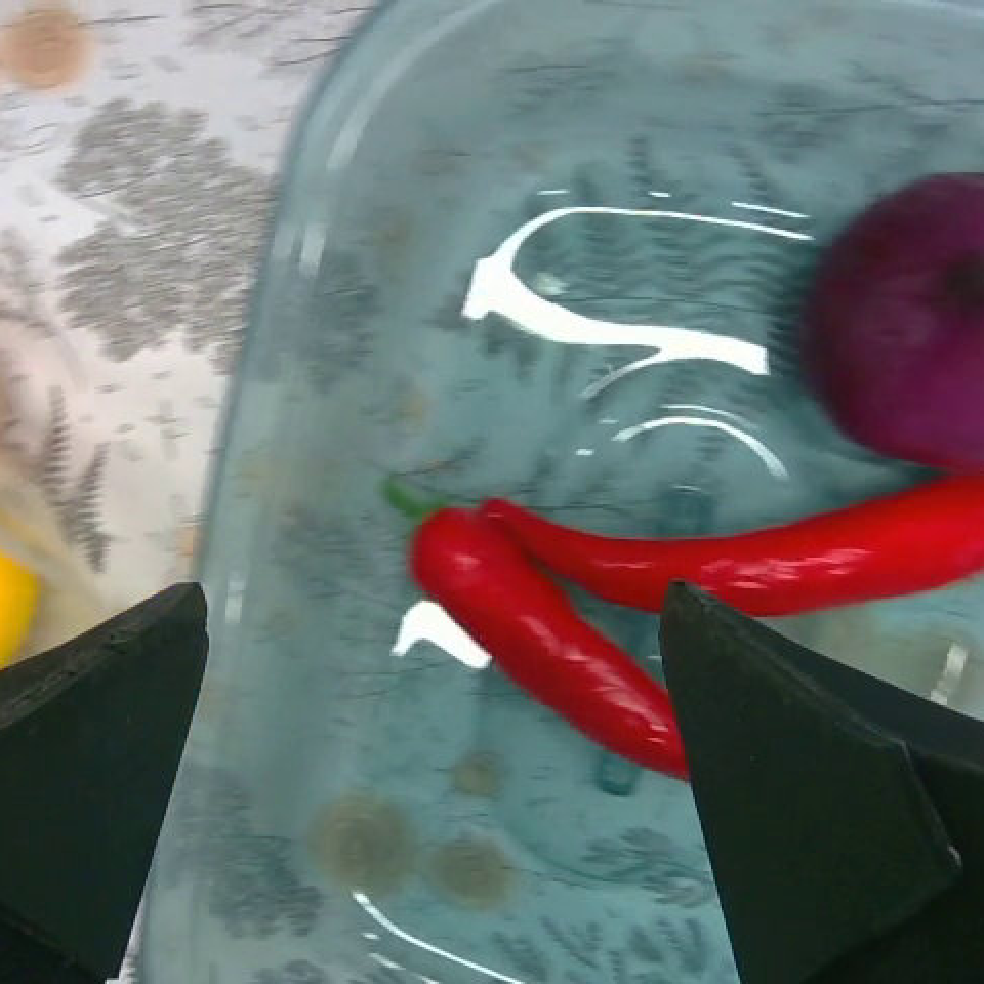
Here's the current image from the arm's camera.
The long red chili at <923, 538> is the target; the vertical direction the purple fruit at <952, 306> needs to travel in the image is down.
Side of the gripper the purple fruit at <952, 306> is on (as seen in the image): right
Direction to move the gripper sideways, away from the long red chili: left.
